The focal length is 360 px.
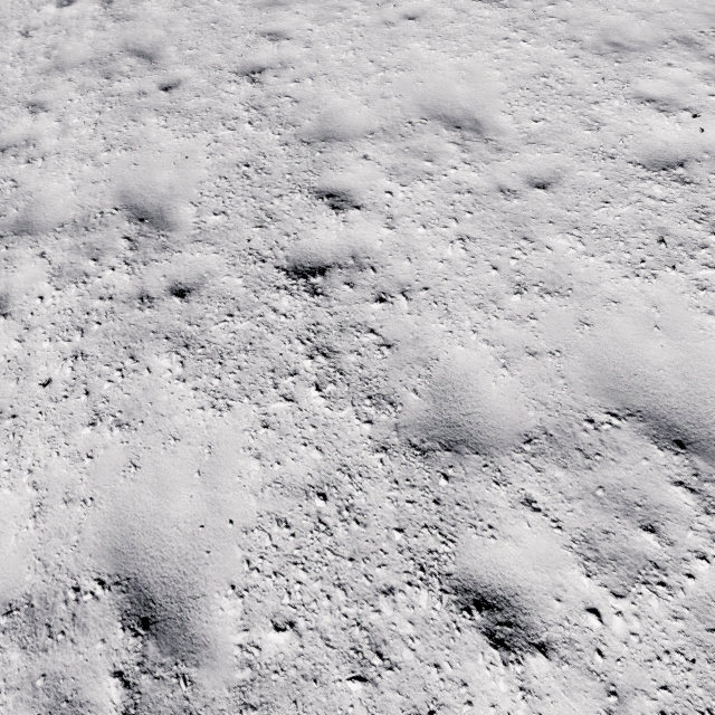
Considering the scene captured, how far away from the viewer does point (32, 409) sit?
3.39m

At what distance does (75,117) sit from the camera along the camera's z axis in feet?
18.5

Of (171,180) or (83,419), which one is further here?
(171,180)

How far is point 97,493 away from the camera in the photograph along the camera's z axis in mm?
2949

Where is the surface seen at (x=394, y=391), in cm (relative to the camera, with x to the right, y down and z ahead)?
(32, 30, 310)

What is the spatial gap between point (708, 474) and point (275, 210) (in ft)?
15.3

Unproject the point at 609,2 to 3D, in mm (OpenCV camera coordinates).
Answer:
(3757, -5290, 5332)

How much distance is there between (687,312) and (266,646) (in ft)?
14.2

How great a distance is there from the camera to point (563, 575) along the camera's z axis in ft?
7.93

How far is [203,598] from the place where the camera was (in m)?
2.55

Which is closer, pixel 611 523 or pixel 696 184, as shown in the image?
pixel 611 523

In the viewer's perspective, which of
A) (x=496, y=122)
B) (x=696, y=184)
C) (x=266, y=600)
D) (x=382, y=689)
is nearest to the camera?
(x=382, y=689)

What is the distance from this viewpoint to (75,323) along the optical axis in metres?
3.79

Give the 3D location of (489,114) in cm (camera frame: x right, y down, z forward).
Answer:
(170, -313, 460)

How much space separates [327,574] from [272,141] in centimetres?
508

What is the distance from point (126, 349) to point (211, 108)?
4.00 meters

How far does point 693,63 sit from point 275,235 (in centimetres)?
577

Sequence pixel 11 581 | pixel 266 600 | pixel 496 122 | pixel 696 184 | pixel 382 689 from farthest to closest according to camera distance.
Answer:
1. pixel 496 122
2. pixel 696 184
3. pixel 11 581
4. pixel 266 600
5. pixel 382 689

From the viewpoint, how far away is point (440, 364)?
3.17 m

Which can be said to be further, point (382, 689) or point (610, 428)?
point (610, 428)

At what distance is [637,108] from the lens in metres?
4.37

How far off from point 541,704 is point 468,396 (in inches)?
77.7

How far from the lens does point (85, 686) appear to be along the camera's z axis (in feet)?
7.83
